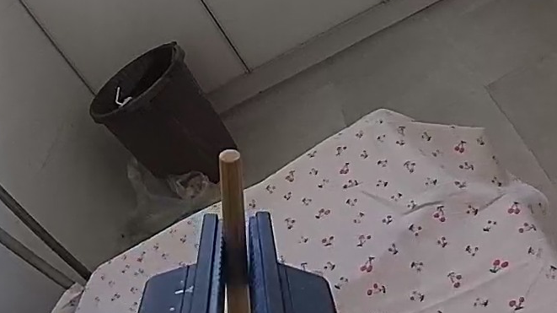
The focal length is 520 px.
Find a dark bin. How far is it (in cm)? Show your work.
Location: (164, 119)
Endpoints: (125, 147), (209, 101)
Apparent span = √((209 - 125)² + (147 - 101)²) = 96 px
Actual span ≈ 21.6 cm
Depth = focal length × actual span / apparent span = 520 × 21.6 / 96 = 117.0 cm
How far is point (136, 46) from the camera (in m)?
1.319
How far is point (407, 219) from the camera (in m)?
0.486
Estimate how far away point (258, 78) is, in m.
1.379
